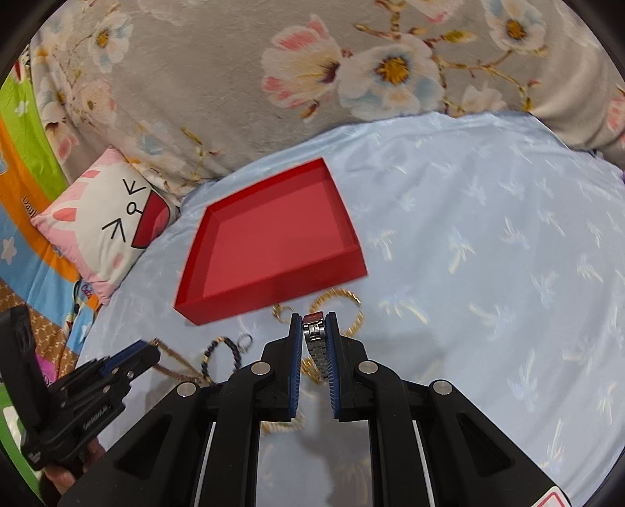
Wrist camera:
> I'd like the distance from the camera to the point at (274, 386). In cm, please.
roughly 7 centimetres
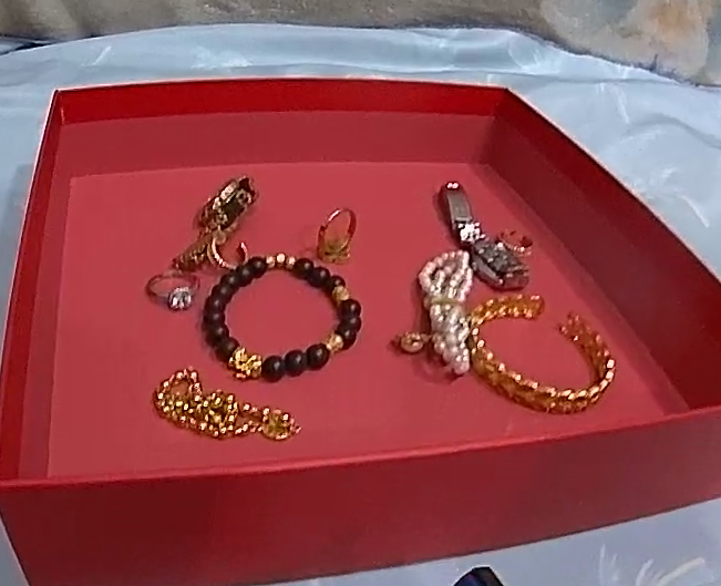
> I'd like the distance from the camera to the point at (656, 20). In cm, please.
roughly 48 centimetres
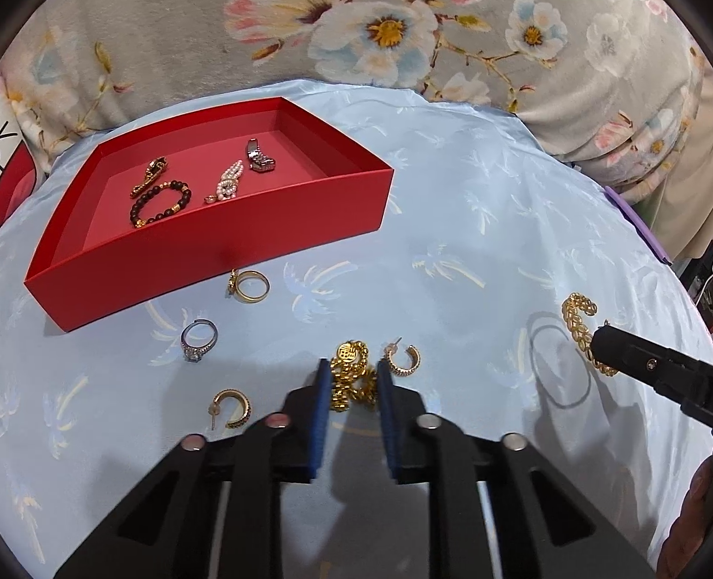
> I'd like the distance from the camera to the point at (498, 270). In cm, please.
roughly 20 centimetres
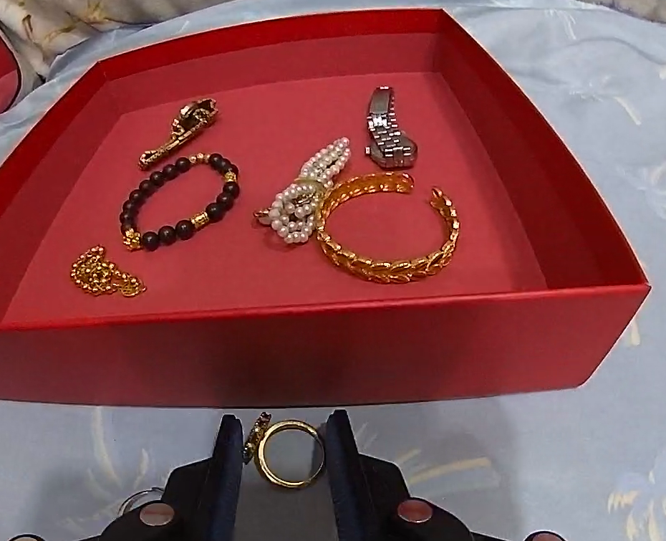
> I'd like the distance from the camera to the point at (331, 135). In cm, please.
roughly 23 centimetres
